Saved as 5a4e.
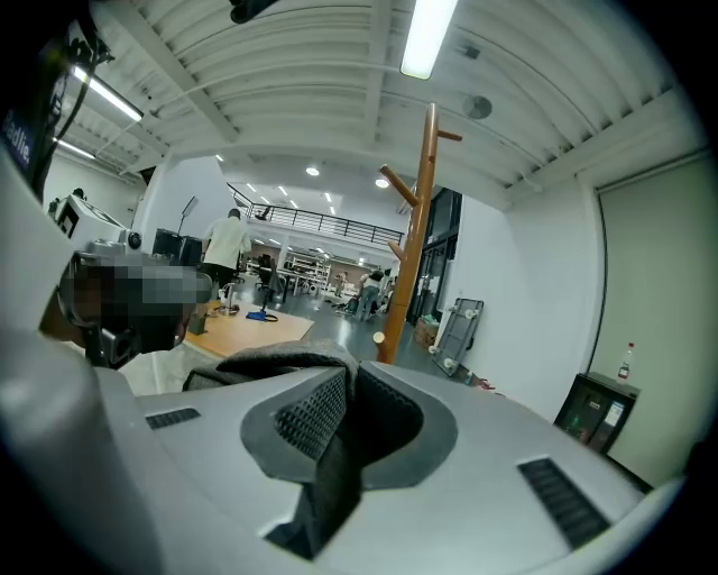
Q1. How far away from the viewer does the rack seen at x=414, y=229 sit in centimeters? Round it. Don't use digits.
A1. Twenty-nine centimetres.

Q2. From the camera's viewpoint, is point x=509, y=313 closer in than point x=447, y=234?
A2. Yes.

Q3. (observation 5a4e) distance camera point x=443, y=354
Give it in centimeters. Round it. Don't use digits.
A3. Two hundred thirty-four centimetres.

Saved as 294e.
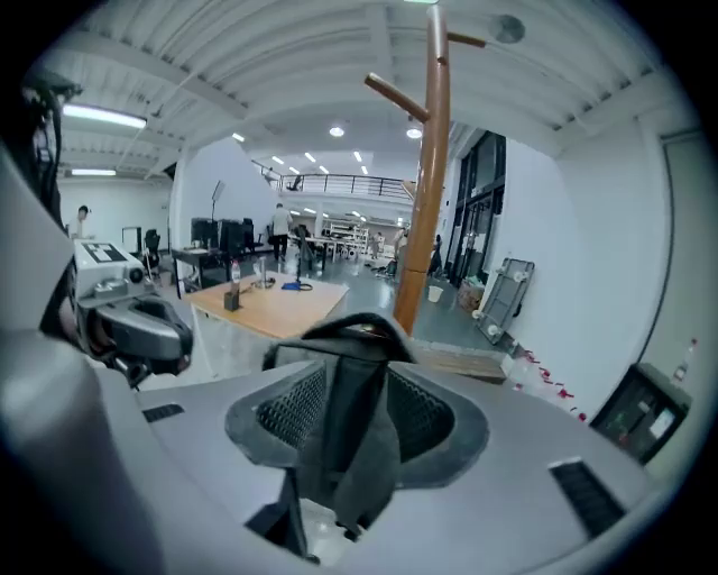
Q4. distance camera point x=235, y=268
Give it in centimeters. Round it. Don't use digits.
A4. One hundred eighteen centimetres.

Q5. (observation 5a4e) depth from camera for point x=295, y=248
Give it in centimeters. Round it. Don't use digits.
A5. Five hundred sixty-four centimetres.

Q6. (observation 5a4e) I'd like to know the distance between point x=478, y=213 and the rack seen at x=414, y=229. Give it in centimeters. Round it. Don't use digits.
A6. Two hundred ninety-eight centimetres.

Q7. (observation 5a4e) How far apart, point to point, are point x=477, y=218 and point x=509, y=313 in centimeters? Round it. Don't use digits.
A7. One hundred sixty-nine centimetres.

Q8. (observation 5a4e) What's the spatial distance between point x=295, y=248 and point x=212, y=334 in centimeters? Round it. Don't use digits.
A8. Five hundred twenty-one centimetres.

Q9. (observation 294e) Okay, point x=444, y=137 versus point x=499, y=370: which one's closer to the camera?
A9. Point x=444, y=137.

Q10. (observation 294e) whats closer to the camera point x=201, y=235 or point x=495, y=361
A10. Point x=495, y=361.

